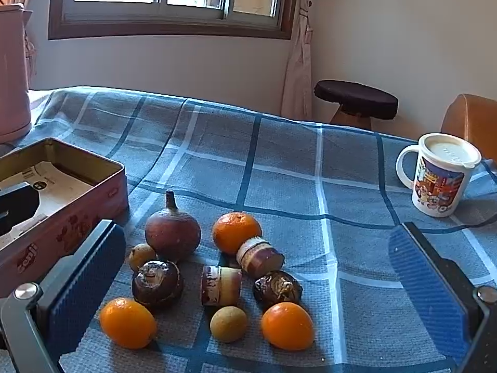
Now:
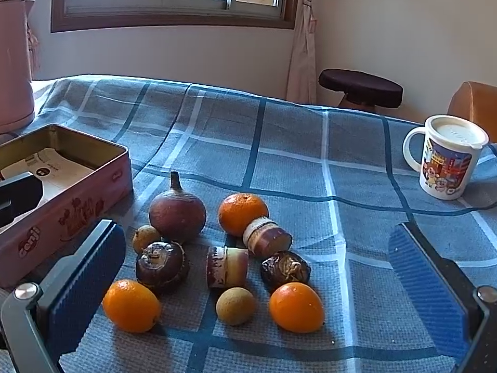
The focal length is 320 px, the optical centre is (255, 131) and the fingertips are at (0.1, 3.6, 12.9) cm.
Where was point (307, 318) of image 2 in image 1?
[298, 336]
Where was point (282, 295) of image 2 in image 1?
[274, 314]
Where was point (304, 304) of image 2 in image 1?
[295, 323]
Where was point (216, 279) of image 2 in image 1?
[210, 297]
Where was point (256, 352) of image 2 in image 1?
[248, 368]
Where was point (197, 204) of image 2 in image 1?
[192, 223]
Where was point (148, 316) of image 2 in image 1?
[144, 332]
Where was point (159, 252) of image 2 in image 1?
[155, 271]
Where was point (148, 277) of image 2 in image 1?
[144, 295]
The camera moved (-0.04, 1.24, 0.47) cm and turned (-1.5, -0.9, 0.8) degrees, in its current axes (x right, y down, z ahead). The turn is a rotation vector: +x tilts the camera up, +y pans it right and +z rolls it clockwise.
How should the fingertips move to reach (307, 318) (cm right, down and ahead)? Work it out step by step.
Match in image 1: (298, 336)
Lens distortion: too large to triangulate
Depth ≈ 18.8 cm
Right of the camera ≈ 3.5 cm
Down from the camera ≈ 12.7 cm
Offset = (right, down, depth) - fingertips = (3.5, 12.7, 18.8) - (0.1, 3.6, 12.9) = (3.4, 9.1, 5.9) cm
Between the fingers? no
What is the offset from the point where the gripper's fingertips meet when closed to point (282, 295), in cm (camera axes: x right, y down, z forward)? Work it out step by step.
Match in image 1: (274, 314)
Lens distortion: too large to triangulate
Depth ≈ 19.9 cm
Right of the camera ≈ 1.8 cm
Down from the camera ≈ 11.2 cm
Offset = (right, down, depth) - fingertips = (1.8, 11.2, 19.9) - (0.1, 3.6, 12.9) = (1.7, 7.6, 7.0) cm
Between the fingers? no
